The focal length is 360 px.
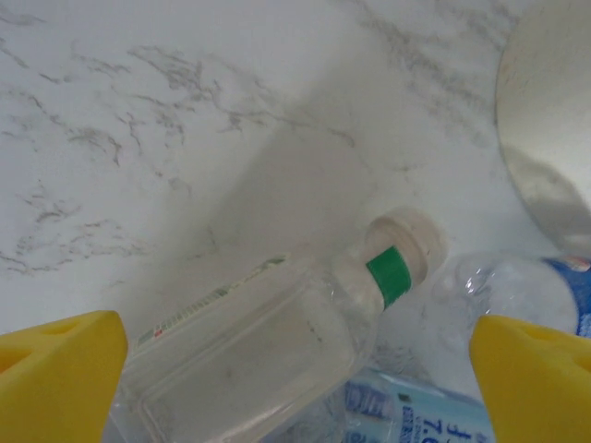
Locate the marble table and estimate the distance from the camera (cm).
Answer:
[138,111], 18.8 cm

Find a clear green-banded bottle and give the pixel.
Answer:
(268,346)

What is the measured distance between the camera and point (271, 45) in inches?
8.22

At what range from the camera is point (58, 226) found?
17.4cm

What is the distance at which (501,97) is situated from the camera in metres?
0.24

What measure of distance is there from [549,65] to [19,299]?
0.994ft

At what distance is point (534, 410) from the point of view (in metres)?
0.07

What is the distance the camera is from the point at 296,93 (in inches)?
8.27

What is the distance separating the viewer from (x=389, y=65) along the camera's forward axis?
0.23 m

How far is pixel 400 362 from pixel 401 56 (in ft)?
0.62

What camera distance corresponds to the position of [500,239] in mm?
237

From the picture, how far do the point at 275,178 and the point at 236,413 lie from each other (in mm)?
119

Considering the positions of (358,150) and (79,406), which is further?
(358,150)

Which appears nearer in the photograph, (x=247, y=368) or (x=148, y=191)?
(x=247, y=368)

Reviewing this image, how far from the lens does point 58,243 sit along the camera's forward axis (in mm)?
173

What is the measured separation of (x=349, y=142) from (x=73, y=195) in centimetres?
15.1

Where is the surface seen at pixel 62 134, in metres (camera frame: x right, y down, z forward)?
(-0.115, -0.043, 0.178)

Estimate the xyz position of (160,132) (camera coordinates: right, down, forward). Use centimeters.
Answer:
(-7.0, -4.6, 18.9)

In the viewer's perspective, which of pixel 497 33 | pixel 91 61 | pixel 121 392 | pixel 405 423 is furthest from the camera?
pixel 497 33
